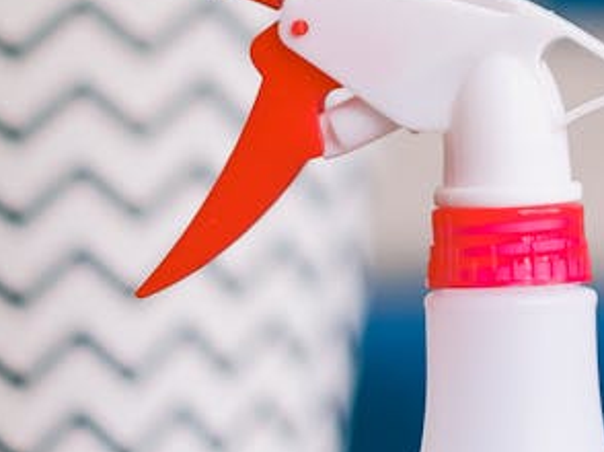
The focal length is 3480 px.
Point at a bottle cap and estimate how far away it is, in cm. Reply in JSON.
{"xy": [506, 245], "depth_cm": 68.5}
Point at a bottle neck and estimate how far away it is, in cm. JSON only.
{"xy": [512, 442], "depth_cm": 68.2}
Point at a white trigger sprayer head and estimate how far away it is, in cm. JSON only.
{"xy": [393, 79], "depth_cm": 70.2}
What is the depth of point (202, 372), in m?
0.992
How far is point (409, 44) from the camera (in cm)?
70.1
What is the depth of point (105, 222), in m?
0.980
